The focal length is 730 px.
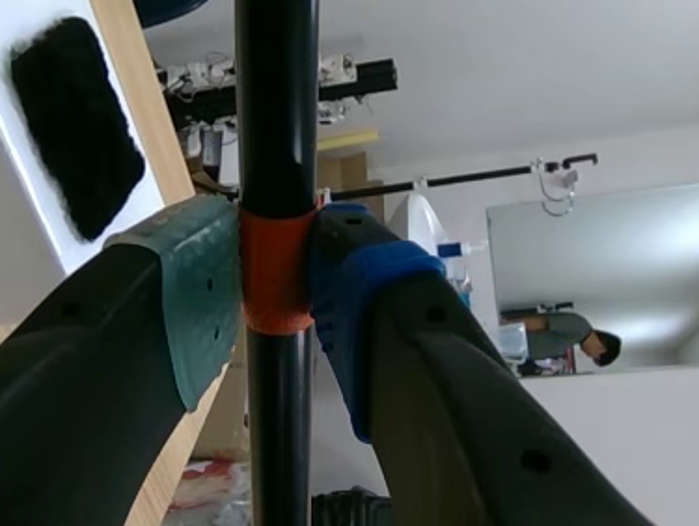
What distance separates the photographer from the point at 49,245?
1.089 feet

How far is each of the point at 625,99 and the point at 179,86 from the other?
4.731 ft

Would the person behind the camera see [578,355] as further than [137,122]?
Yes

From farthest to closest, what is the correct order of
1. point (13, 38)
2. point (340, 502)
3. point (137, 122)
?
point (340, 502), point (137, 122), point (13, 38)

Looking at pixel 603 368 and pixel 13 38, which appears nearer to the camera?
pixel 13 38

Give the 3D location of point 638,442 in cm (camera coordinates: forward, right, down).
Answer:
(244.6, 94.9, 58.9)

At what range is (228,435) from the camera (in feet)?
6.790

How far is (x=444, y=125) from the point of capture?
2519mm

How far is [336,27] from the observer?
1956 mm

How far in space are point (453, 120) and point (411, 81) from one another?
0.988 feet

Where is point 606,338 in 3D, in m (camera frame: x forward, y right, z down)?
(2.579, 0.898, 0.261)

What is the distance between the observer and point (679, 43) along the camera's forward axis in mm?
2073

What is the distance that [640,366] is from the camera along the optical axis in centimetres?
253.6

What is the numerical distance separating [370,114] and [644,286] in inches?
44.69

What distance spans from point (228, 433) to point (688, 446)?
1.480m

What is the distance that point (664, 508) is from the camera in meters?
2.376

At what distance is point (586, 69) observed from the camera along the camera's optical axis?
219.3 centimetres

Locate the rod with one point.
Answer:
(271, 43)
